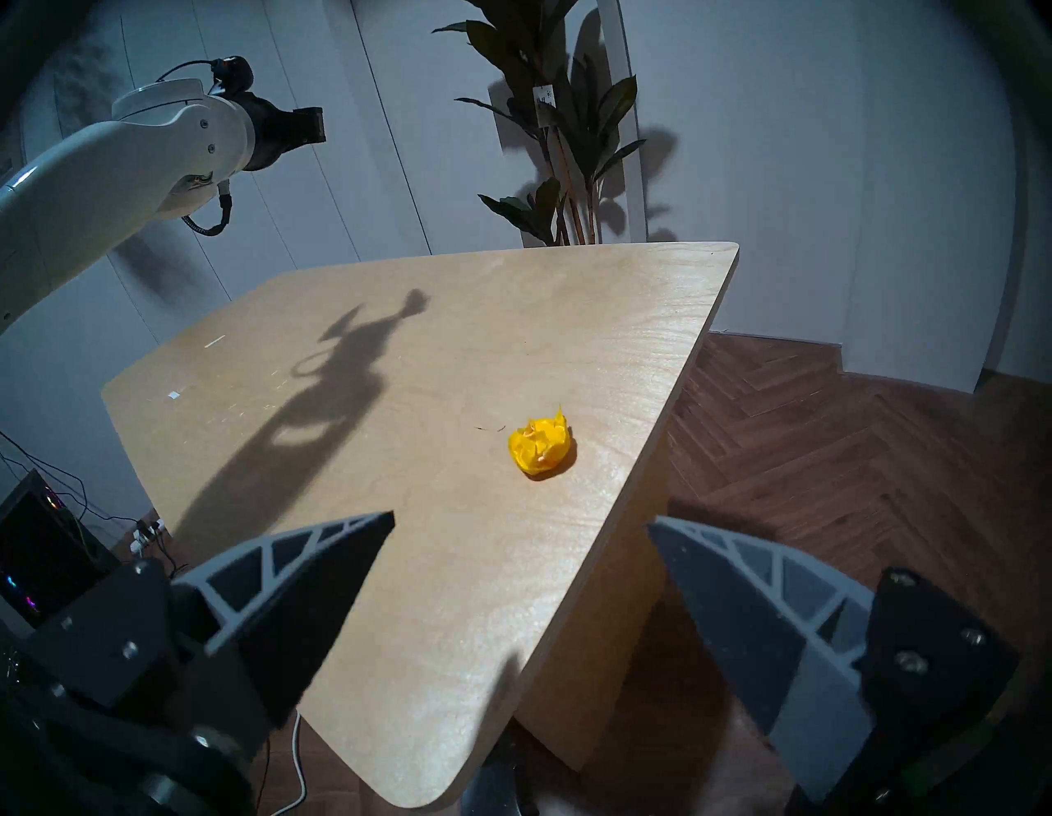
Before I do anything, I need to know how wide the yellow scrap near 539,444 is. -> About 39 millimetres.
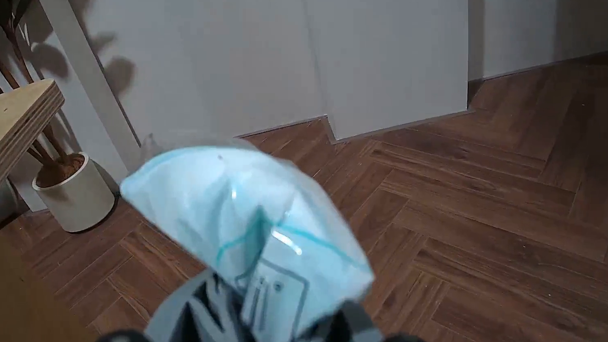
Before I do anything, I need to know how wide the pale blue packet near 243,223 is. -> About 35 millimetres.
